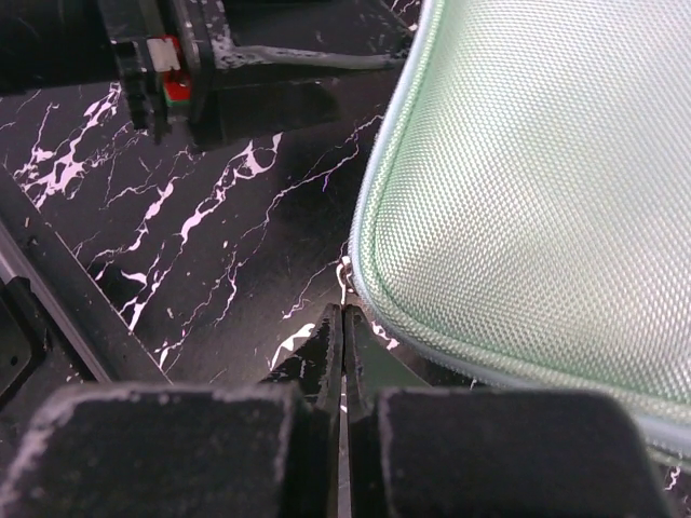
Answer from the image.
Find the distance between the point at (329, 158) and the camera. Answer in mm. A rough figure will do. 253
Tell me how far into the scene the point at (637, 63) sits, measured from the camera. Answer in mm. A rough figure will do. 129
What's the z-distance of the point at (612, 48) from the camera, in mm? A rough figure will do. 132
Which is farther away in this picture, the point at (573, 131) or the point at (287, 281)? point at (287, 281)
